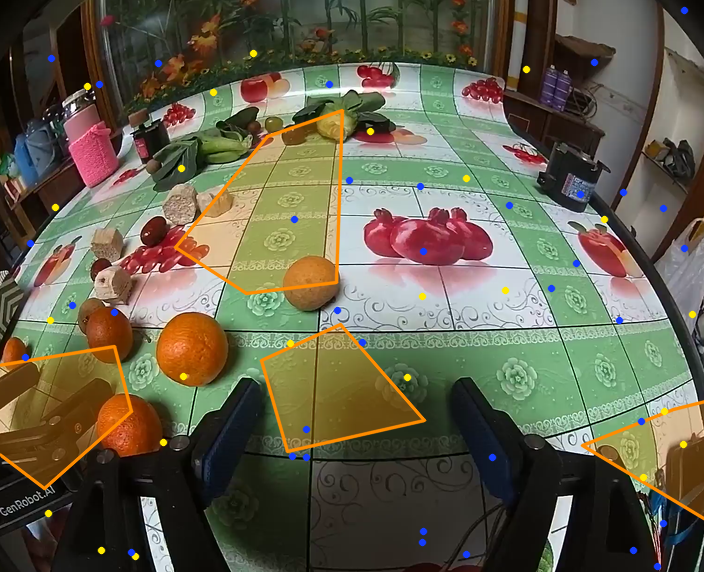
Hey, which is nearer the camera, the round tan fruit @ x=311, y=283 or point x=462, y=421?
point x=462, y=421
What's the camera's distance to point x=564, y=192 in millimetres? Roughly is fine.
around 219 mm
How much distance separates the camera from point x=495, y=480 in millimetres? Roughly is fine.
around 60 mm
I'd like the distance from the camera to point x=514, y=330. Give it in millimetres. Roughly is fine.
around 136 mm
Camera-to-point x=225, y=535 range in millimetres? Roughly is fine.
around 71 mm
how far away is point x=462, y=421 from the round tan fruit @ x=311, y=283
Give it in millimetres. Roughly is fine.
around 87 mm
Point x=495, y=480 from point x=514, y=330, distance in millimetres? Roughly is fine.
around 94 mm
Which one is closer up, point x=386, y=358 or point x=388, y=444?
point x=388, y=444
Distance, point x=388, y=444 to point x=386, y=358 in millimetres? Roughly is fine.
around 40 mm
